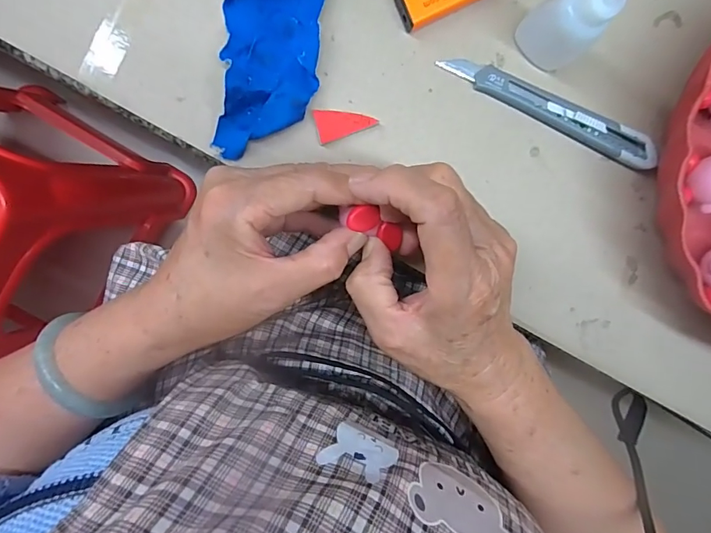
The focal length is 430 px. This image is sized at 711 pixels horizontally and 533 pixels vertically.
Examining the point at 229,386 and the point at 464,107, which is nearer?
the point at 229,386

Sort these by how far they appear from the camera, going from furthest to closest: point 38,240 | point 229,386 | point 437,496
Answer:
point 38,240
point 229,386
point 437,496

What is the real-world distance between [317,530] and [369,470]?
3.9cm

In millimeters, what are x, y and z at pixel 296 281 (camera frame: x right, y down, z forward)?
(-29, 7, 208)

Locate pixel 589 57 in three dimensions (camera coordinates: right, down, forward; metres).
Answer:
(0.139, -0.124, 0.260)

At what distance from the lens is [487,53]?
253 millimetres

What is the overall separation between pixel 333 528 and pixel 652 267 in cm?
25.1

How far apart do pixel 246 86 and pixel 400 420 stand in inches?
9.36

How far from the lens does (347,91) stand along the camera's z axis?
0.814 ft

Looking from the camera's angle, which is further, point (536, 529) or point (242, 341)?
point (242, 341)

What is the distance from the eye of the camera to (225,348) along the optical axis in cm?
30.2

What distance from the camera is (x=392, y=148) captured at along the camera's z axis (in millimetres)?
255

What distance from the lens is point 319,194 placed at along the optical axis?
204 mm

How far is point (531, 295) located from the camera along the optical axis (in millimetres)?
277

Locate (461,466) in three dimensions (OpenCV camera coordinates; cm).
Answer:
(5.6, 10.6, 23.1)

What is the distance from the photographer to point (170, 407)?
0.206m

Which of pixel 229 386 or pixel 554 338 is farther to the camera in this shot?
pixel 554 338

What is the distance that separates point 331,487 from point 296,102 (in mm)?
191

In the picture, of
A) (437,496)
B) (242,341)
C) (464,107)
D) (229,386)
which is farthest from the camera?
(242,341)

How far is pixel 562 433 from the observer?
0.255 metres

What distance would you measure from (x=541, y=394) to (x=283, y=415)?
0.146 metres

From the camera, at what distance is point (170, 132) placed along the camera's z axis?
0.243 metres

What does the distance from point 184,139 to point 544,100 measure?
20.8 cm
